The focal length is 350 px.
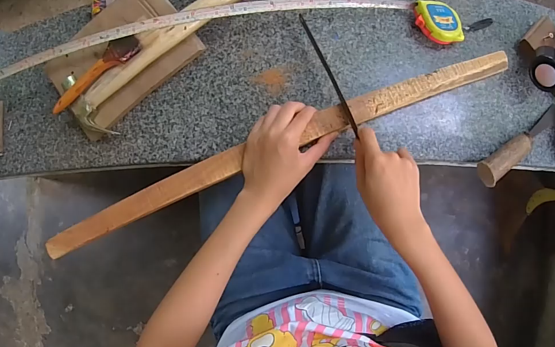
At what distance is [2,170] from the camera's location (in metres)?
0.500

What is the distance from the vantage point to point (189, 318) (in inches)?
14.52

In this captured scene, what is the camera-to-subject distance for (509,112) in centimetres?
45.0

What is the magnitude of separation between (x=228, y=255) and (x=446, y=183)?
0.865 meters

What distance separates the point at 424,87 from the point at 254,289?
0.374 metres

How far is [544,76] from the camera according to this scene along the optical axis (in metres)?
0.472

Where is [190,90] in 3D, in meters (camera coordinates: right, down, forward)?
(-0.122, -0.121, 0.485)

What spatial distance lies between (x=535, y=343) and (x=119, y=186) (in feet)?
5.264

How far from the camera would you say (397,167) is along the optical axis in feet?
1.233

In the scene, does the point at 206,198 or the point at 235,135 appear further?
the point at 206,198

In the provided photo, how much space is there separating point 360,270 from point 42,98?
1.950 ft

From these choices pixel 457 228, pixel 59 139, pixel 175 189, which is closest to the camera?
pixel 175 189

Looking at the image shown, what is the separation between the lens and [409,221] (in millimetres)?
363

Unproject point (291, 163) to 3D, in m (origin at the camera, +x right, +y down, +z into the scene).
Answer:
(0.016, -0.012, 0.415)

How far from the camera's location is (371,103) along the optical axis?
44.1 cm

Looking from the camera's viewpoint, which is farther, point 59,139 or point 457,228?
point 457,228

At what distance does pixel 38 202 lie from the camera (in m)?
1.113

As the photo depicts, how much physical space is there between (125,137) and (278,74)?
0.784 ft

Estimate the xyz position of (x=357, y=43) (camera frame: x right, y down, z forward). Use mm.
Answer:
(115, -188, 473)

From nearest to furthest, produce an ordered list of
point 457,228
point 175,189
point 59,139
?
point 175,189 < point 59,139 < point 457,228

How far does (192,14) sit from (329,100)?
0.219m

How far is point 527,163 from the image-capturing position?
444 mm
